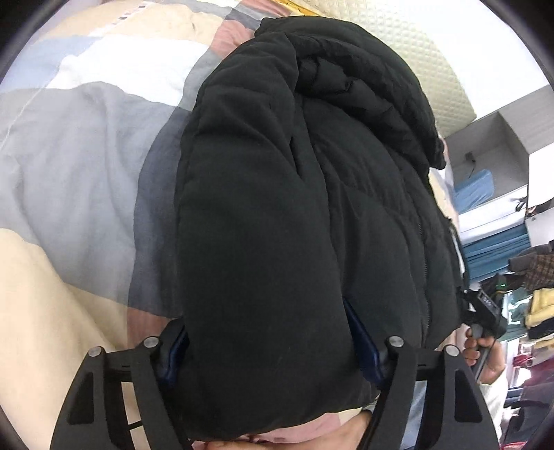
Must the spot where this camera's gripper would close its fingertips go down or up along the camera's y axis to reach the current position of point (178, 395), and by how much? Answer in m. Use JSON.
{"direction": "down", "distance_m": 0.023}

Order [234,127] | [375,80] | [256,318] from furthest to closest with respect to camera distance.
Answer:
[375,80] → [234,127] → [256,318]

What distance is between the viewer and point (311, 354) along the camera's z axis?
2.68 inches

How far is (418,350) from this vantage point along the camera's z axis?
0.061m

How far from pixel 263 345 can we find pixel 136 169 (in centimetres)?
13.2

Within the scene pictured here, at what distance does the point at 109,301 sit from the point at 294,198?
115mm

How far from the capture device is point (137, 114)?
121mm

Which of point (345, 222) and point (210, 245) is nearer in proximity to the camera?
point (210, 245)

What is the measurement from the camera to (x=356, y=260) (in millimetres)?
132

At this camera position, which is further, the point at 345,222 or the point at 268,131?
the point at 345,222

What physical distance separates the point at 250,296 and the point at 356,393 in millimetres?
66

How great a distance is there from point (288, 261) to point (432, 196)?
0.493 metres

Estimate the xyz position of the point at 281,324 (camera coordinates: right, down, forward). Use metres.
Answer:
(0.002, 0.029, 0.069)

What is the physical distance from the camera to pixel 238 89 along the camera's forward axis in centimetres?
9.9

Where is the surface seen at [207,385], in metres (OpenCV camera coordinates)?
(-0.024, 0.051, 0.060)

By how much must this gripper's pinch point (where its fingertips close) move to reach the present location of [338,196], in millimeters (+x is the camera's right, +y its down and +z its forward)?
(44, -66, 11)

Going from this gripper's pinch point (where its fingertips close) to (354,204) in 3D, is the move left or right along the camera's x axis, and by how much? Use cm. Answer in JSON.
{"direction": "right", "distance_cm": 5.9}

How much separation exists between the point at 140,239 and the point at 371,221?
0.523 ft

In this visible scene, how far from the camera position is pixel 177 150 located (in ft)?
0.443

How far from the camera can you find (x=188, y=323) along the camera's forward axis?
0.070m

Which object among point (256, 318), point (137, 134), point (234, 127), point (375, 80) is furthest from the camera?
point (375, 80)

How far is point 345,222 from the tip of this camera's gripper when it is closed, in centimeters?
6.7

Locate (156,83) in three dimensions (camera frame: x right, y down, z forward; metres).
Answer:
(-0.111, -0.149, 0.137)

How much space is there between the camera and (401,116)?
257 mm

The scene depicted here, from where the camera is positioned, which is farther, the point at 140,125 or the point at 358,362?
the point at 140,125

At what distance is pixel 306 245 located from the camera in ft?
0.274

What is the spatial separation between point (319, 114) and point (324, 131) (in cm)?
3.3
